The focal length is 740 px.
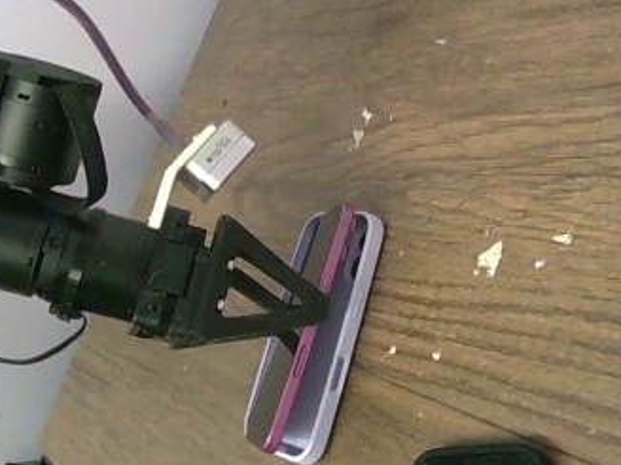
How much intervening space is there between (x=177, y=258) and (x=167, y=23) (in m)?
0.546

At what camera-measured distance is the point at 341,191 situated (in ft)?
1.665

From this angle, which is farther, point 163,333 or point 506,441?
point 163,333

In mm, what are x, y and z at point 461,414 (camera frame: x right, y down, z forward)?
(73, 87, 367)

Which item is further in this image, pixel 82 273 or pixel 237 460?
pixel 237 460

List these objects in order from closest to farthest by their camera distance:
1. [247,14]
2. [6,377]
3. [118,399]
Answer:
[118,399] < [247,14] < [6,377]

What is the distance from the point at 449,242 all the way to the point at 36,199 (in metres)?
0.223

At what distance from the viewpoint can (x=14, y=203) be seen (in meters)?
0.381

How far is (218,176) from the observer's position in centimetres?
42.9

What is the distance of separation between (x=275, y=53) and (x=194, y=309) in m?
0.347

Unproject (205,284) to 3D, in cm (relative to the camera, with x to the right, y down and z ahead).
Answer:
(-5.4, 2.6, 38.5)

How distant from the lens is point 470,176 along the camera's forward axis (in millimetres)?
415

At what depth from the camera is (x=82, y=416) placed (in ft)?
2.301

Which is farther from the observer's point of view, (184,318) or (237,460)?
(237,460)

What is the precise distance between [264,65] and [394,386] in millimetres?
365

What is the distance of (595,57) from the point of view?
14.69 inches

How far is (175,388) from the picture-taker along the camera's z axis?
58.9cm

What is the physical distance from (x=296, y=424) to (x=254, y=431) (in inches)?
1.27

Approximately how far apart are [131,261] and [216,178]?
72 mm

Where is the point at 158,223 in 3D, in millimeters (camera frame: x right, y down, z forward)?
(-86, -5, 421)

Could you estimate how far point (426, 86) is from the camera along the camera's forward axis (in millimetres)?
474

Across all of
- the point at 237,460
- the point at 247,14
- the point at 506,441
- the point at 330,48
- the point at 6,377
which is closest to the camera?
the point at 506,441

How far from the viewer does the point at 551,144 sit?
1.237 feet
